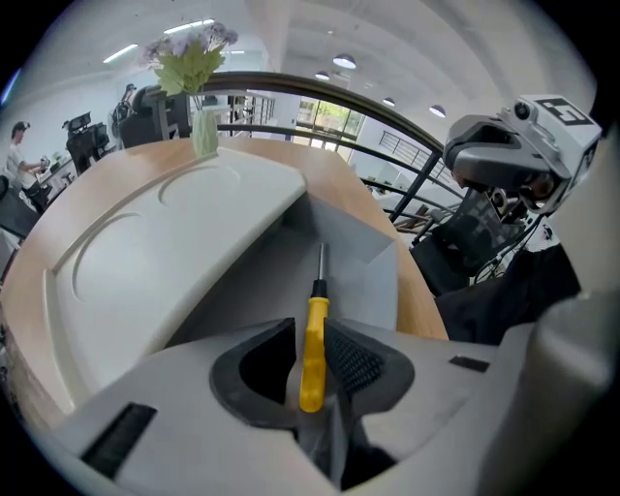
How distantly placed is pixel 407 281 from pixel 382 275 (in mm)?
95

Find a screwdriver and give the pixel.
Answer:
[311,373]

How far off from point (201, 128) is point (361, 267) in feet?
1.29

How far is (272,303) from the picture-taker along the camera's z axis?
0.443ft

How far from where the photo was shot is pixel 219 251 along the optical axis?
83 millimetres

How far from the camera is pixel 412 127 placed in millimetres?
520

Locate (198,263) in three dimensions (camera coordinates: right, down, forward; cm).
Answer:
(-6.6, 0.9, 7.5)

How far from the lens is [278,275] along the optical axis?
0.15 m

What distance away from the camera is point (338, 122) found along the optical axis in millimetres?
3958

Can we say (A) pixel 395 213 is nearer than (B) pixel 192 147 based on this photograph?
No

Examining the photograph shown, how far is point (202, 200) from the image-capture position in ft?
0.35

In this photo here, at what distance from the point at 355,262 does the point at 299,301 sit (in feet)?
0.30

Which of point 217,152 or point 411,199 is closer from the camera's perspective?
point 217,152

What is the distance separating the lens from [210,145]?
0.803ft

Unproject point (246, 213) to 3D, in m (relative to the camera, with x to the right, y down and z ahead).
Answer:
(-0.048, -0.027, 0.107)

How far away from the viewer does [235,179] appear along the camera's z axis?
5.24 inches

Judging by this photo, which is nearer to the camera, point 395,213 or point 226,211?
point 226,211

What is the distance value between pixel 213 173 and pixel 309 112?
18.249 feet
